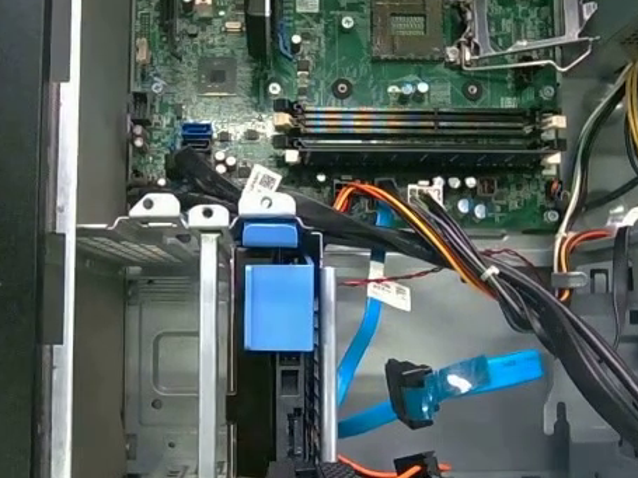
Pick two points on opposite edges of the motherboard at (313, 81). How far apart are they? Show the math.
Actual size: about 24.2 cm
Endpoints: (133, 81), (557, 81)
Apparent size = 557 - 133 = 424 px
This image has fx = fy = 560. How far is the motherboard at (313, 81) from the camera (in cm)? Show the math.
Distance = focal length * actual size / apparent size = 560 * 24.2 / 424 = 32.0 cm
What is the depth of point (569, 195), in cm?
30.9
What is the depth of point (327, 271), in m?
0.180
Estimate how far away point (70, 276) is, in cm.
15.9
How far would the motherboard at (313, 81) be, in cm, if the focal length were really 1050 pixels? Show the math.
Distance = focal length * actual size / apparent size = 1050 * 24.2 / 424 = 59.9 cm
